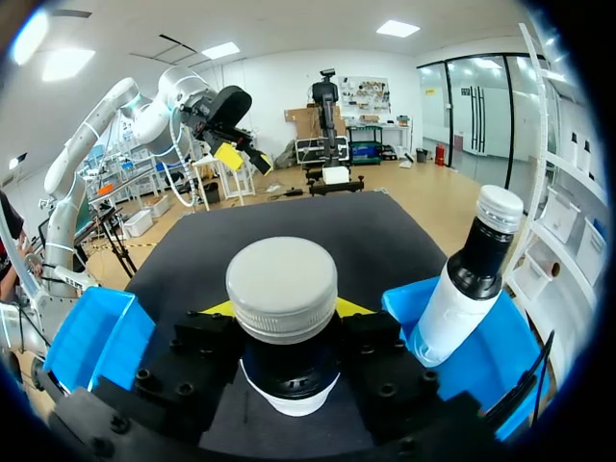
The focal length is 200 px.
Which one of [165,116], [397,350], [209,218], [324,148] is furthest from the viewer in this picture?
[324,148]

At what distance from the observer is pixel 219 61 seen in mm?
2824

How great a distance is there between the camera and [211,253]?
1.398 ft

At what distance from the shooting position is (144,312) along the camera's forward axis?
228mm

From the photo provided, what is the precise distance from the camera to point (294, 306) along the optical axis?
0.066 metres

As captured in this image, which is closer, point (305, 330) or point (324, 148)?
point (305, 330)

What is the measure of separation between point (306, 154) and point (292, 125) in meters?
0.843

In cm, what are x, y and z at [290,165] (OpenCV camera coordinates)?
(-13.0, -119.0, 390.5)

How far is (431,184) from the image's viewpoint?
8.384 ft

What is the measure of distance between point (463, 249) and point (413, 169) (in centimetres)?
374.0

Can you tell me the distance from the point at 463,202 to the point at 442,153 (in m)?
1.837

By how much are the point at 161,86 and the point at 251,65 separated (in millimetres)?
4000

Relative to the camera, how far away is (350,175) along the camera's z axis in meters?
3.119

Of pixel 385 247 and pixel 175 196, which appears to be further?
pixel 175 196

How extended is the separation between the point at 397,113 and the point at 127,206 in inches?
245.35

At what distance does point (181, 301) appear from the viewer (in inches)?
11.93

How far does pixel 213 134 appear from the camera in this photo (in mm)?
260

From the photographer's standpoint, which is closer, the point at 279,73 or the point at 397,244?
the point at 397,244

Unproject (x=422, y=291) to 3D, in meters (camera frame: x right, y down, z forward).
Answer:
(0.146, 0.077, 0.197)

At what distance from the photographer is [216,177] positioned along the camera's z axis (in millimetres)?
3870

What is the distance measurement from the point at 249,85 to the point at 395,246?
4.219 metres

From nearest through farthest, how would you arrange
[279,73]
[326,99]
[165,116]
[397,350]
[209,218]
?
[397,350] → [165,116] → [209,218] → [326,99] → [279,73]

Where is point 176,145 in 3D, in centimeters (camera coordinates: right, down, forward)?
(-25.8, -17.1, 35.9)
